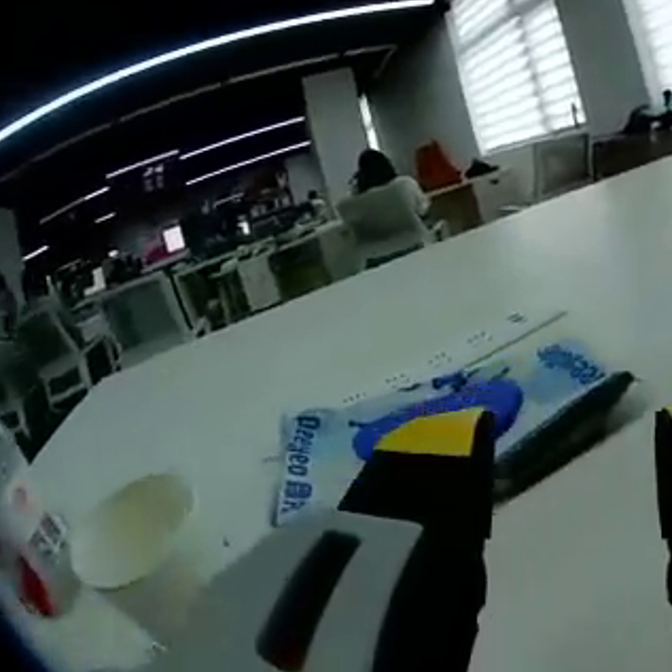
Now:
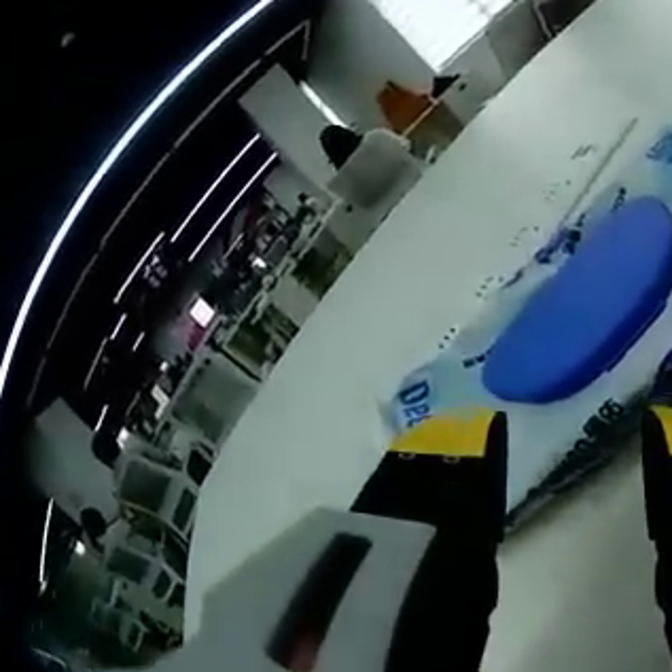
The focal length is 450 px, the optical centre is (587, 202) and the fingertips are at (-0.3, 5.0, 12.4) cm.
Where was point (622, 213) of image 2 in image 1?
[494, 385]
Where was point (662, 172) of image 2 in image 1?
[536, 371]
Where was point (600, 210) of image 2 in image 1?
[486, 374]
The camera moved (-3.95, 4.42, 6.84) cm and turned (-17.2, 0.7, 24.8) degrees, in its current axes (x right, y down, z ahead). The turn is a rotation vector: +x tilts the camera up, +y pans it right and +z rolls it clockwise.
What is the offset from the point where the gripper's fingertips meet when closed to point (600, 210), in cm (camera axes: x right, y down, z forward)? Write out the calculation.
In image 1: (486, 374)
Lens distortion: large, but it mostly cancels out here
Corrected for the turn = (486, 374) rotated by (17.2, -0.7, -24.8) degrees = (536, 260)
Parallax in x = 536 - 600 = -64 px
Pixels from centre = 536 - 587 = -51 px
Depth = (focal length * move right - pixels from centre * move ahead) / parallax = (450 * (-3.95) - (-51) * 6.84) / (-64) = (-1777.5 - (-348.84)) / (-64) = -1428.66 / (-64) = 22.3 cm
Right of the camera = (x - centre x) * depth / focal length = (600 - 587) * 22.3 / 450 = 0.6 cm
Down from the camera = (y - centre y) * depth / focal length = (210 - 202) * 22.3 / 450 = 0.4 cm
From the fingertips = (right, down, depth) - fingertips = (0.6, 0.4, 22.3) - (-0.3, 5.0, 12.4) = (0.9, -4.6, 9.9) cm
If I closed now, would that point be between the fingertips? no
